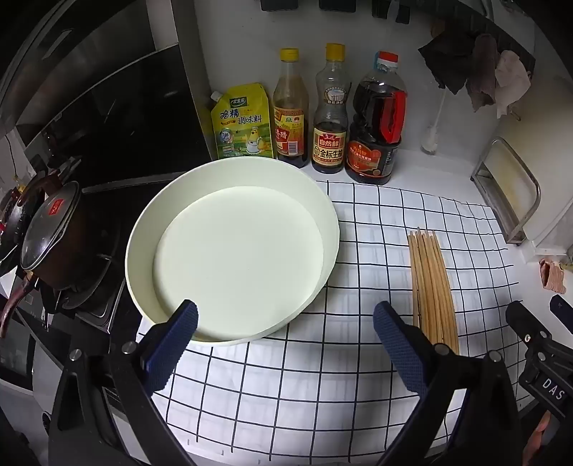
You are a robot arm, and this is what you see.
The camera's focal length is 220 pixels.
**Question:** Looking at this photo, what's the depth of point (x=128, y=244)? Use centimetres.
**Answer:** 25.1 cm

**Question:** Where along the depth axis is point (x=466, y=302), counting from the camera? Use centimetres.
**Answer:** 25.7 cm

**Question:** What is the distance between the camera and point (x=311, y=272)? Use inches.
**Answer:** 11.1 in

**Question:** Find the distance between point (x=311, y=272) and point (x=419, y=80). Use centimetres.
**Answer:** 42.6 cm

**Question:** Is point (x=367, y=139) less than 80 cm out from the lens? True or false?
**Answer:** True

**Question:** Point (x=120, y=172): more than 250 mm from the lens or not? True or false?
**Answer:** True

